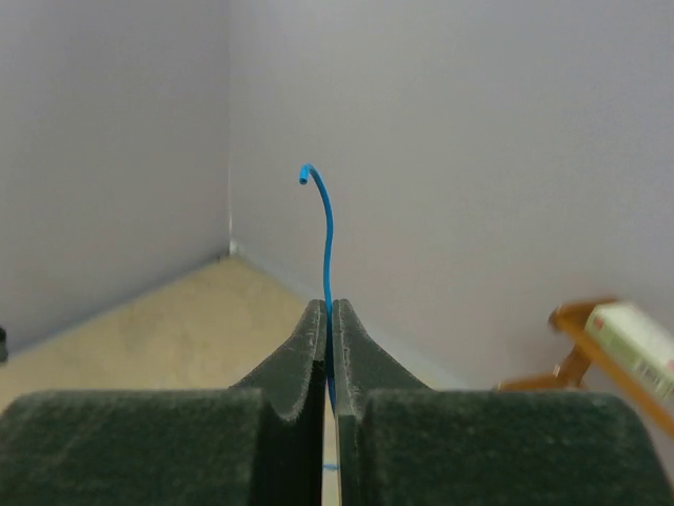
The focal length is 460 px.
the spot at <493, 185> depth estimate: 0.657 m
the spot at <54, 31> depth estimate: 0.666 m
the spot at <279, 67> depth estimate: 0.843 m
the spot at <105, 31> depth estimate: 0.720 m
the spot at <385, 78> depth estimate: 0.710 m
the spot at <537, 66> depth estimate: 0.571 m
